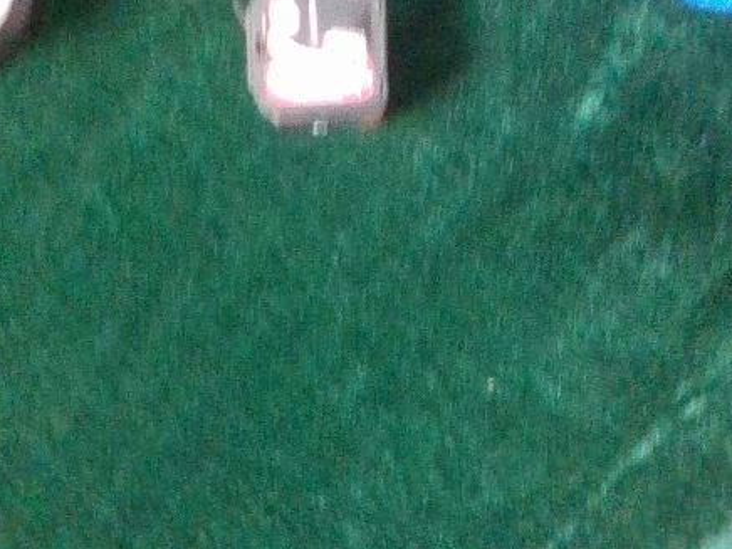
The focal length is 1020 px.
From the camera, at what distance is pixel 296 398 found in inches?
16.08

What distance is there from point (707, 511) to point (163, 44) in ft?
0.92

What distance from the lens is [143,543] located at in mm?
412

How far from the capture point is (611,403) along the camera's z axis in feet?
1.35

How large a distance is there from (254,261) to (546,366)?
12.3 cm

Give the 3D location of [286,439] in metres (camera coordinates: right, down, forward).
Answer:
(-0.032, 0.066, 0.409)

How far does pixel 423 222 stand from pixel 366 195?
0.082 ft

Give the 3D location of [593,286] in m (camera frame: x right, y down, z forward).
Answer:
(0.089, 0.005, 0.407)

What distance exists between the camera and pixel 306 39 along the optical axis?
0.32m

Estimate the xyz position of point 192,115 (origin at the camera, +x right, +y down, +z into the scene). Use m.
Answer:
(-0.069, -0.063, 0.400)

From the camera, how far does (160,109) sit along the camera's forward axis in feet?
1.31

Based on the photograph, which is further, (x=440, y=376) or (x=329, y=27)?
(x=440, y=376)

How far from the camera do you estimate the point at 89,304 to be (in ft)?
1.33

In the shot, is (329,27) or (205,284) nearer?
(329,27)

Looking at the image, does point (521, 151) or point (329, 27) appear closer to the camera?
point (329, 27)

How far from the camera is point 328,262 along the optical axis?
0.41 meters

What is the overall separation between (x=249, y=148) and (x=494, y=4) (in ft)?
0.36

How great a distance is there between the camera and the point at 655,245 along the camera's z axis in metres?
0.41

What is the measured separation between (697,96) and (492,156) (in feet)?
0.26

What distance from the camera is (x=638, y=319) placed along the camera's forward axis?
1.340ft

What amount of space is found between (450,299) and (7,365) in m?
0.18
